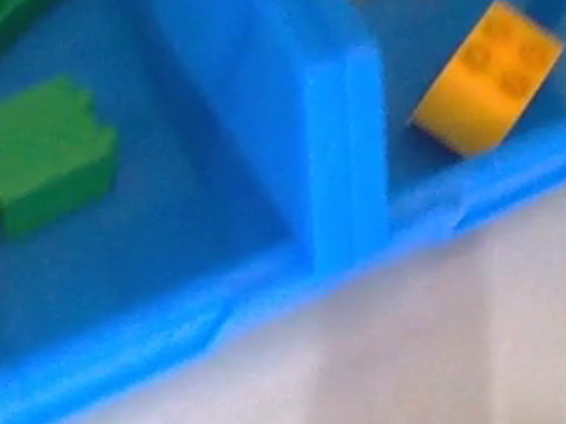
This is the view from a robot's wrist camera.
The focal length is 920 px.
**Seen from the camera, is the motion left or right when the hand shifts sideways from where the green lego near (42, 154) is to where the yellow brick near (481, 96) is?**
right

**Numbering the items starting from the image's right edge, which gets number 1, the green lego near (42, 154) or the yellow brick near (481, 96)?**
the yellow brick

